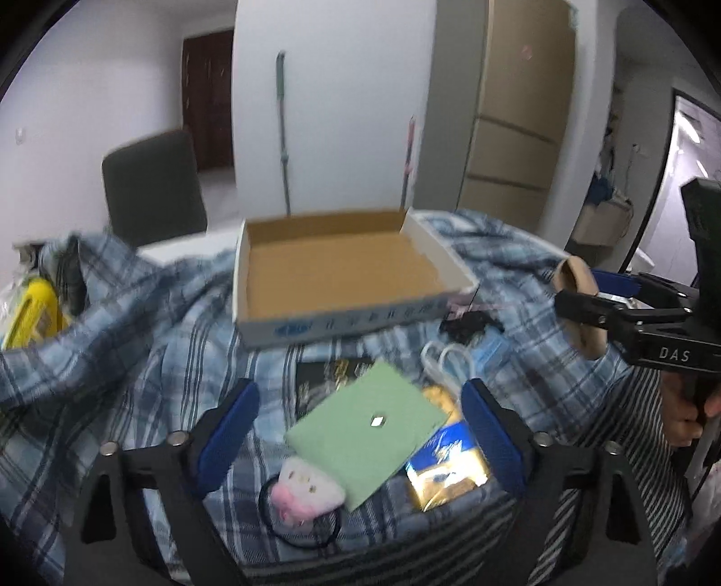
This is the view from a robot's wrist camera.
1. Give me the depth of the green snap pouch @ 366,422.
roughly 176 mm
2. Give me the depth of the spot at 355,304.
roughly 299 mm
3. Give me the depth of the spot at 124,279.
roughly 204 mm
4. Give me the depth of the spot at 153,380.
roughly 172 mm
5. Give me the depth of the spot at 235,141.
roughly 1064 mm
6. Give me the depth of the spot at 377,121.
roughly 1164 mm
